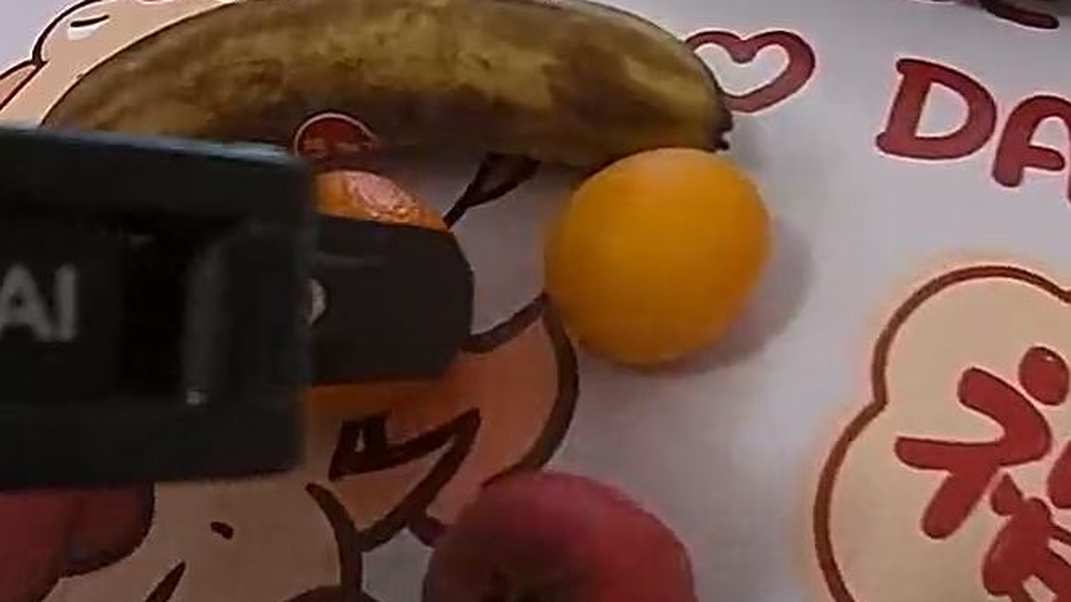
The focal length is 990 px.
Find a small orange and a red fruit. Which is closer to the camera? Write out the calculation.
Small orange: at (654, 251), depth ≈ 14.1 cm
Red fruit: at (556, 586), depth ≈ 11.1 cm
Compare the depths: 11.1 < 14.1
Closer: red fruit
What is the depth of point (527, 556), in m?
0.113
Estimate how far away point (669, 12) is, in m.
0.213
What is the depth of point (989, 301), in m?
0.161
